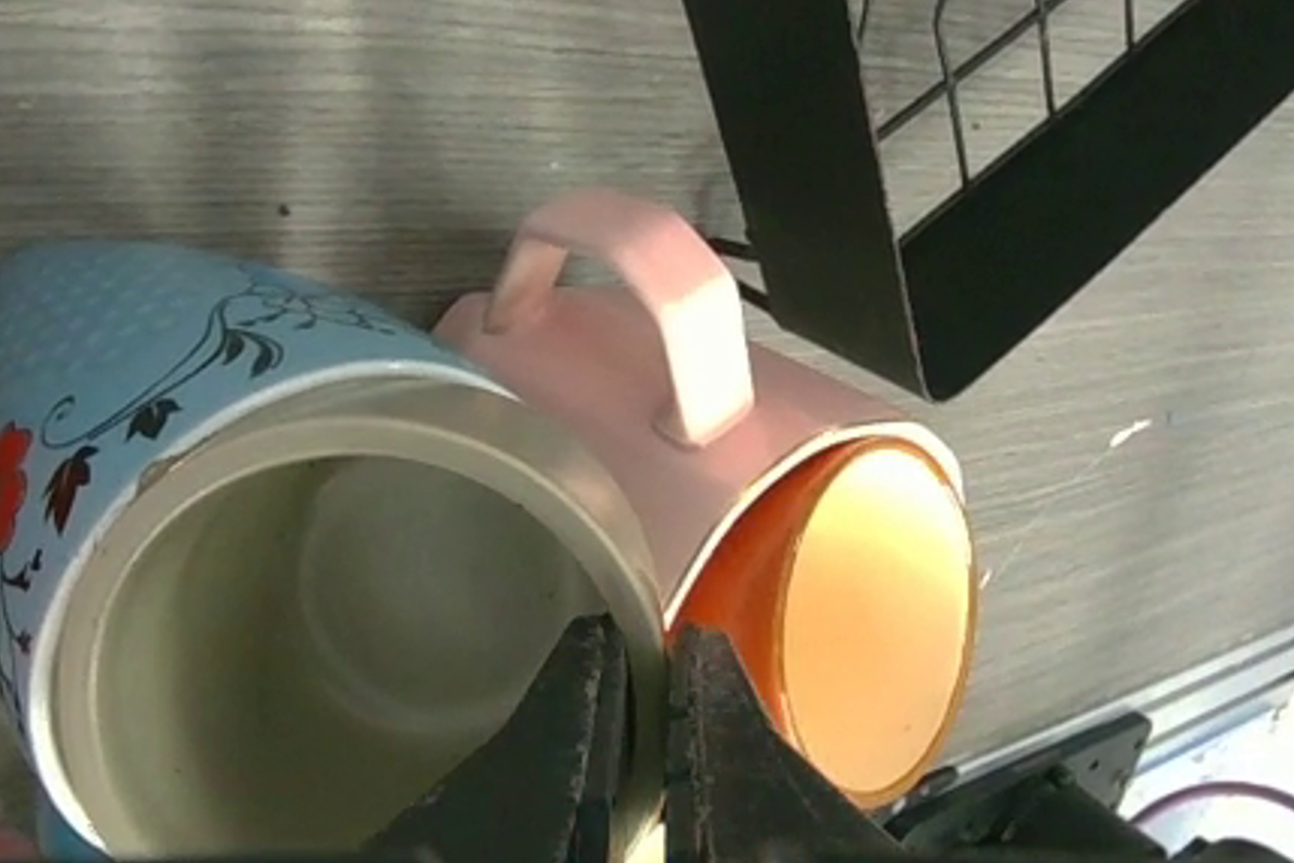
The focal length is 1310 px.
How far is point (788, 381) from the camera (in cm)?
23.3
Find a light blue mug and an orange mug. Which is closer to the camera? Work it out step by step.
Light blue mug: at (291, 538), depth ≈ 16.6 cm
Orange mug: at (788, 481), depth ≈ 21.5 cm
Depths: 16.6 < 21.5
Closer to the camera: light blue mug
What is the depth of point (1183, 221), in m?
0.48
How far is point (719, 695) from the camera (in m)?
0.11
